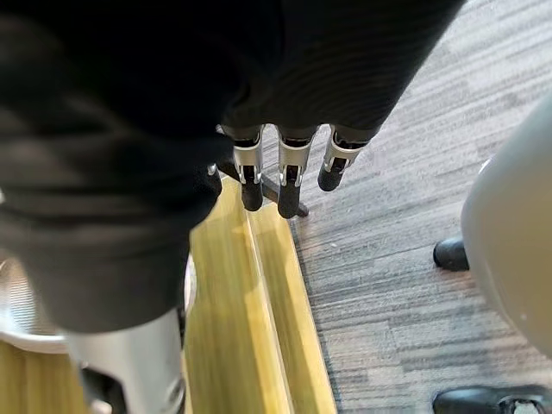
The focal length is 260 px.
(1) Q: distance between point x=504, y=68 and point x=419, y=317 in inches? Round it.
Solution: 20 inches
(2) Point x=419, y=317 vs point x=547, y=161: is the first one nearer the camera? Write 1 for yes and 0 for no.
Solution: 0
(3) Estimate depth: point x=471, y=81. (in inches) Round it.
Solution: 20 inches
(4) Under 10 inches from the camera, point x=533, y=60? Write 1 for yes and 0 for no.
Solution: 0
